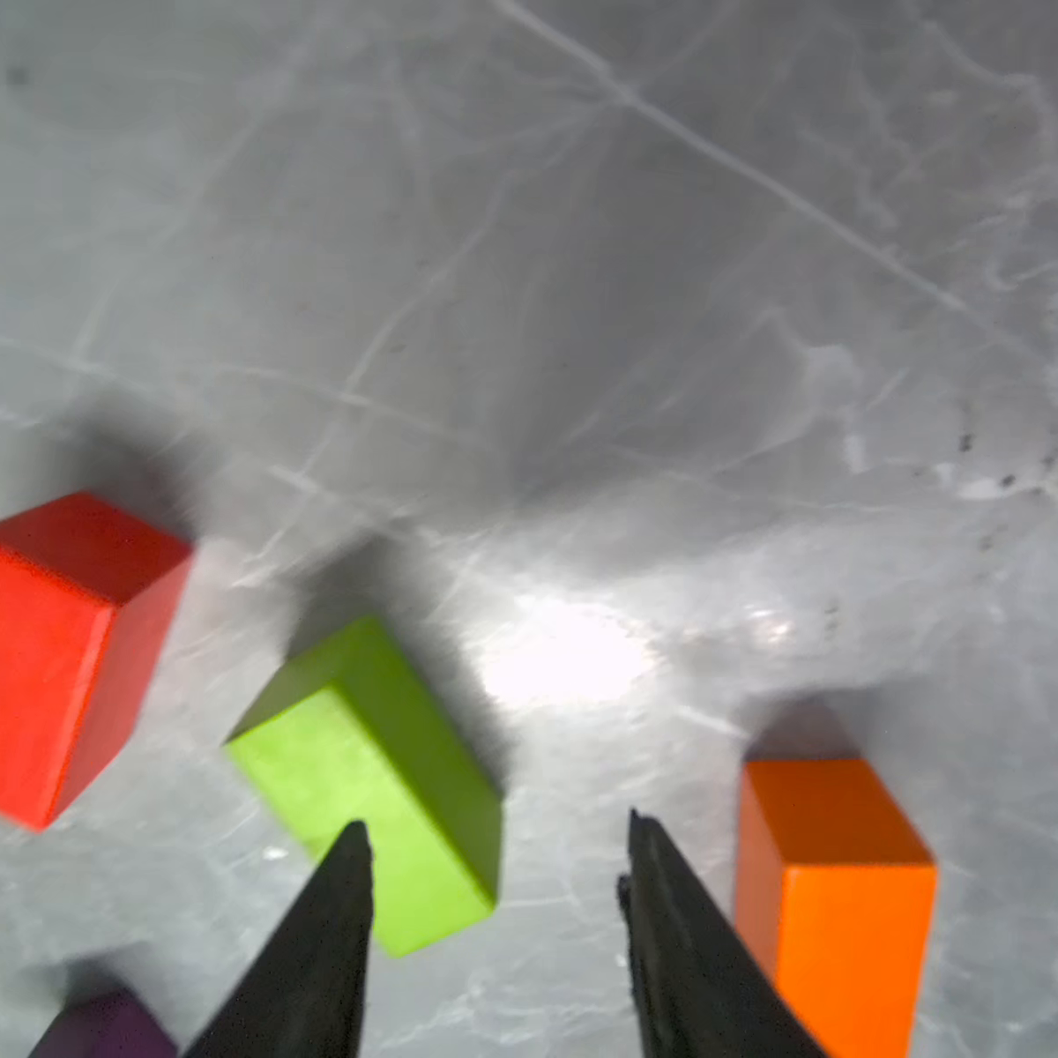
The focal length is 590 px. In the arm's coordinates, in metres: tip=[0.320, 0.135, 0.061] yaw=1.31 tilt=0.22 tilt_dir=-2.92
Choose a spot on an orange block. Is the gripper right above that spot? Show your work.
Orange block: at (837, 861)
Spot straight below the gripper: (497, 680)
Offset right in the image ≈ 0.070 m
Offset up in the image ≈ -0.019 m
Image right, in the arm's axes = (cos(yaw), sin(yaw)) = (cos(1.31), sin(1.31)) = (0.258, 0.966)
Image up, in the arm's axes = (-sin(yaw), cos(yaw)) = (-0.966, 0.258)
Move = offset right × image right + offset up × image up = 0.070 × (0.258, 0.966) + (-0.019) × (-0.966, 0.258) = (0.036, 0.063) m
Goal = tip + move = (0.320, 0.135) + (0.036, 0.063) = (0.356, 0.198) m
Distance to move = √(0.036² + 0.063²) = 0.073 m
Lined up (within 0.02 m)? 0.073 ≥ 0.02, so no
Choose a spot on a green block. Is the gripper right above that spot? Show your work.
Green block: at (348, 747)
Spot straight below the gripper: (497, 680)
Offset right in the image ≈ -0.028 m
Offset up in the image ≈ 0.003 m
Image right, in the arm's axes = (cos(yaw), sin(yaw)) = (cos(1.31), sin(1.31)) = (0.258, 0.966)
Image up, in the arm's axes = (-sin(yaw), cos(yaw)) = (-0.966, 0.258)
Move = offset right × image right + offset up × image up = -0.028 × (0.258, 0.966) + 0.003 × (-0.966, 0.258) = (-0.010, -0.026) m
Goal = tip + move = (0.320, 0.135) + (-0.010, -0.026) = (0.310, 0.109) m
Distance to move = √((-0.010)² + (-0.026)²) = 0.028 m
Lined up (within 0.02 m)? 0.028 ≥ 0.02, so no
